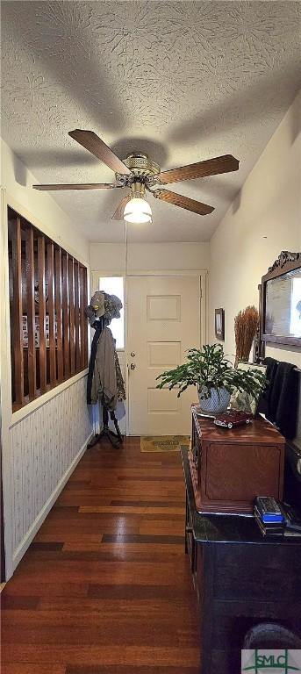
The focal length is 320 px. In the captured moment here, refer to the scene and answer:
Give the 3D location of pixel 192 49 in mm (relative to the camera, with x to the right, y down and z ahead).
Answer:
(147, -1004, 1114)

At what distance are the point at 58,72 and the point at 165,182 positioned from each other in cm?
66

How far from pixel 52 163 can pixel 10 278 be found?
0.74 metres

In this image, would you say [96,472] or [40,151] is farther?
[96,472]

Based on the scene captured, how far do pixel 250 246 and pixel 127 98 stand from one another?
1072mm

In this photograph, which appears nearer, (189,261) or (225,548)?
(225,548)

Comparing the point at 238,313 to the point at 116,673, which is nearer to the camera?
the point at 116,673

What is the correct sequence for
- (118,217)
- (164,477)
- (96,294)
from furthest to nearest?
(96,294) → (164,477) → (118,217)

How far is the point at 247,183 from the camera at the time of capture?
2041 mm

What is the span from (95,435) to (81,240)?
2222 millimetres

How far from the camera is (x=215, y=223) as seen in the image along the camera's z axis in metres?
3.03

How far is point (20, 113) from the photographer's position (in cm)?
146

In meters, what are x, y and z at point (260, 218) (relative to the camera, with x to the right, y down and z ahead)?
(0.62, -0.67, 1.80)

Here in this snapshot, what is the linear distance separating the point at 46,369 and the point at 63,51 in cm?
185

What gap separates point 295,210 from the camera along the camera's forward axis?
4.36 ft

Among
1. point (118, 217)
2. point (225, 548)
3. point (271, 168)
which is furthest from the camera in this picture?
point (118, 217)

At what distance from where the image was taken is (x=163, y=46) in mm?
1098

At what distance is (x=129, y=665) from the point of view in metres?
1.27

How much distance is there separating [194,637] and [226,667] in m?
0.35

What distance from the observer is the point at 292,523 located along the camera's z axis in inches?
41.2

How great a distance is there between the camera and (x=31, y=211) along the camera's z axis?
203 centimetres

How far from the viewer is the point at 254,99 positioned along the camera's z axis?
4.44 ft

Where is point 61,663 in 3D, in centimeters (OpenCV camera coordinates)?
(-36, 131, 128)
